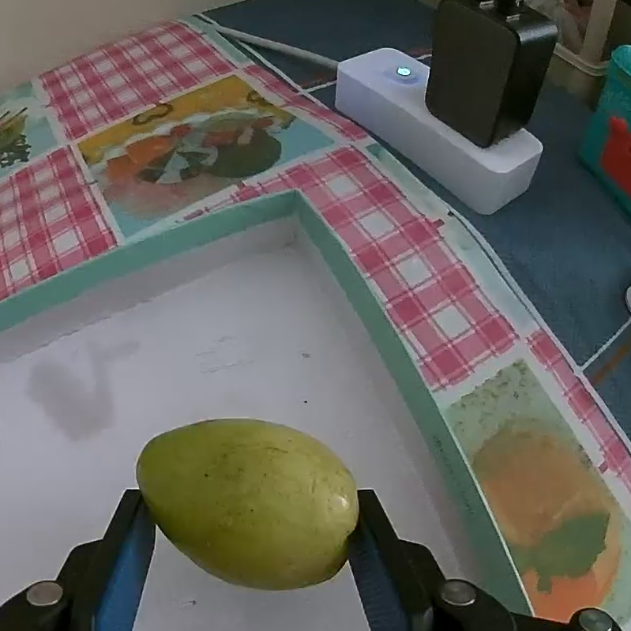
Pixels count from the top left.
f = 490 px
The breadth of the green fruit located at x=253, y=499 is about 4.4 cm.
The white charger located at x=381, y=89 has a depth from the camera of 20.7 cm.
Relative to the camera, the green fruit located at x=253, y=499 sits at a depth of 8.4 cm.
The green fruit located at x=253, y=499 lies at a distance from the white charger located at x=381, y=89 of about 21.8 cm.
